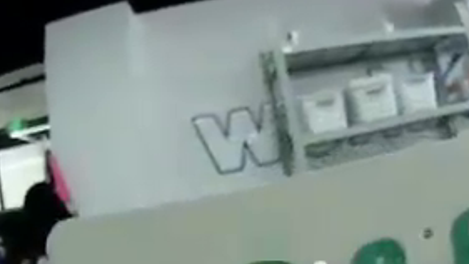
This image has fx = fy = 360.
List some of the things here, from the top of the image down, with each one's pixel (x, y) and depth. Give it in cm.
metal shelf: [374, 47]; 237.7 cm
white storage bin: [416, 92]; 219.3 cm
white storage bin: [371, 97]; 212.2 cm
white storage bin: [324, 111]; 208.7 cm

